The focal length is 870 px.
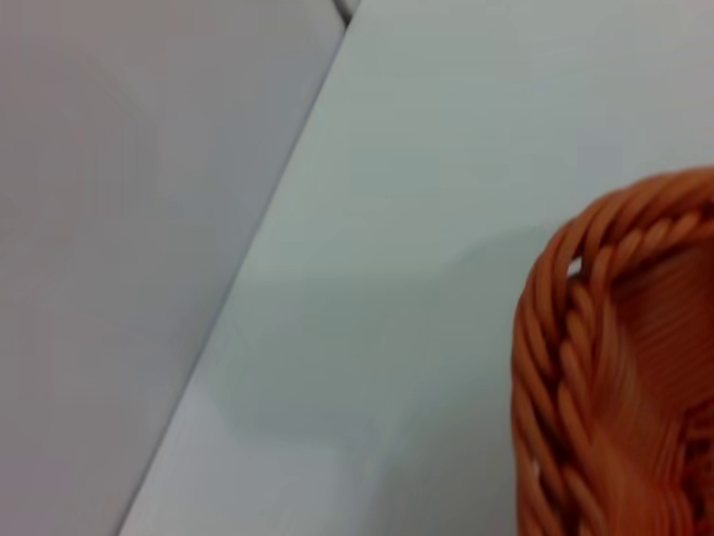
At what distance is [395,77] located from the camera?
0.384 meters

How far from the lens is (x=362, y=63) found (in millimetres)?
389

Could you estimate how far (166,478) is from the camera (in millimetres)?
341

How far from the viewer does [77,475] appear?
30.6cm

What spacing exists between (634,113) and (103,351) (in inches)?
8.76

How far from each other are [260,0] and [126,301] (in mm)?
132

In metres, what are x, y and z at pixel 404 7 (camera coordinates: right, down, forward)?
(0.021, -0.117, 0.396)

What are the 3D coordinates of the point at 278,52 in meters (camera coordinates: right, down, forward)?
(-0.033, -0.090, 0.366)

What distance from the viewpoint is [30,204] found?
264 millimetres

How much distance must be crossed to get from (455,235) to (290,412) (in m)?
0.095

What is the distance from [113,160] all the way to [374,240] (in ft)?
0.366

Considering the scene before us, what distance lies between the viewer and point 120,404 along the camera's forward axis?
31.7 centimetres

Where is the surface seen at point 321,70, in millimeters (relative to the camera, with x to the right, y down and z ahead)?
(-16, -91, 402)

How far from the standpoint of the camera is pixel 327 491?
0.320 metres

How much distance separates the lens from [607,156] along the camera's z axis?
13.46 inches

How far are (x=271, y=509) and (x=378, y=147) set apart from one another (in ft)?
0.512

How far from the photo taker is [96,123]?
0.282 metres

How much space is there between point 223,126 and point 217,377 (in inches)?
3.96
